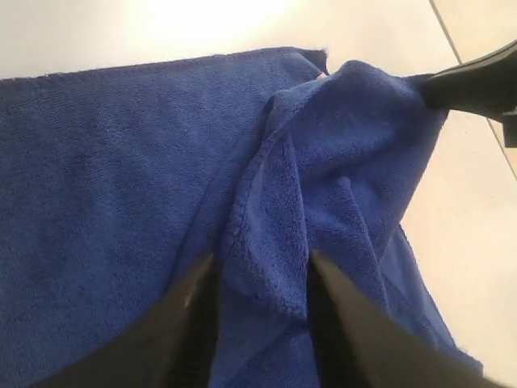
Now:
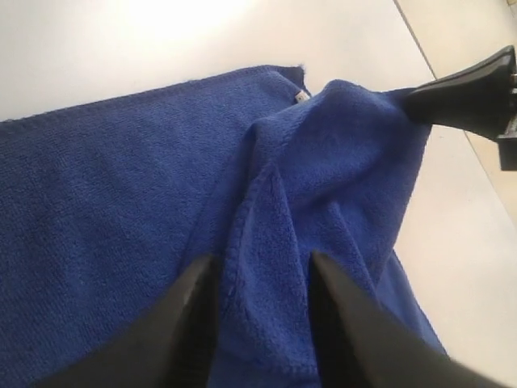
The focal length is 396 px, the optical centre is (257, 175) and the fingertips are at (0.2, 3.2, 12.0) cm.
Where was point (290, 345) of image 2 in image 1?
[287, 288]
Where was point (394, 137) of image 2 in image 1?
[410, 120]
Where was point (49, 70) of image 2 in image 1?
[94, 36]
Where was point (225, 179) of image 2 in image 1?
[242, 145]
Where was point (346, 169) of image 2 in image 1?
[359, 146]
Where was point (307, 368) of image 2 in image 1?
[301, 310]
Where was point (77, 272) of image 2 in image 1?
[106, 204]
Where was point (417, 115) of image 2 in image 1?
[434, 101]
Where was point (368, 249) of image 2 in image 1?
[374, 222]
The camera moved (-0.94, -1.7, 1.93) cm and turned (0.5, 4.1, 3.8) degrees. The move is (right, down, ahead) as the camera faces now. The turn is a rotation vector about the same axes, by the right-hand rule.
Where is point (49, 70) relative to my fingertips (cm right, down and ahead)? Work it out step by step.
Match in image 1: (94, 36)
Lens distortion: small
Without the rotation = (94, 36) rotated by (-0.5, -4.1, -3.8) degrees = (51, 48)
Parallax in y = 48 − 70 = -22 px
Pixels from centre = 48 − 175 = -127 px
Depth = (focal length × move down − pixels from centre × move ahead) / parallax = (396 × (-1.7) − (-127) × 1.93) / (-22) = (-673.2 − (-245.11)) / (-22) = -428.09 / (-22) = 19.5 cm
Right of the camera ≈ -10.1 cm
Down from the camera ≈ -5.1 cm
Offset = (right, down, depth) − fingertips = (-10.1, -5.1, 19.5) − (0.2, 3.2, 12.0) = (-10.3, -8.3, 7.5) cm
Between the fingers? no
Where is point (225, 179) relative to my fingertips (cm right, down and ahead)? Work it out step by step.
Match in image 1: (242, 145)
Lens distortion: small
Without the rotation = (242, 145) rotated by (-0.5, -4.1, -3.8) degrees = (212, 150)
Parallax in y = 150 − 179 = -29 px
Pixels from centre = 150 − 175 = -25 px
Depth = (focal length × move down − pixels from centre × move ahead) / parallax = (396 × (-1.7) − (-25) × 1.93) / (-29) = (-673.2 − (-48.25)) / (-29) = -624.95 / (-29) = 21.6 cm
Right of the camera = (x − centre x) × depth / focal length = (225 − 257) × 21.6 / 396 = -1.7 cm
Down from the camera = (y − centre y) × depth / focal length = (179 − 175) × 21.6 / 396 = 0.2 cm
Offset = (right, down, depth) − fingertips = (-1.7, 0.2, 21.6) − (0.2, 3.2, 12.0) = (-1.9, -3.0, 9.6) cm
Between the fingers? no
